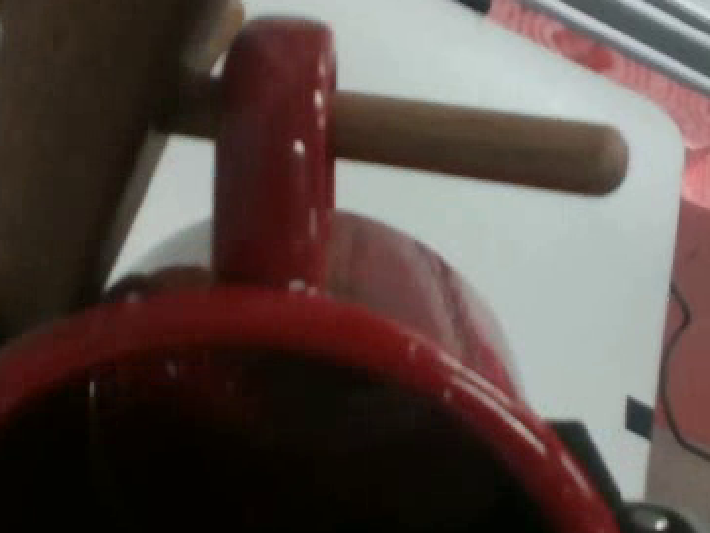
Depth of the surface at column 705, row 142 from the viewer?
~106.7 cm
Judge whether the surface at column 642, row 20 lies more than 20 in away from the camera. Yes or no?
yes
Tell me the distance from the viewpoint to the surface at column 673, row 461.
~132.8 cm
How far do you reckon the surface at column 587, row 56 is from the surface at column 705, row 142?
~13.3 cm
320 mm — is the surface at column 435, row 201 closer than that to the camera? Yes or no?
no
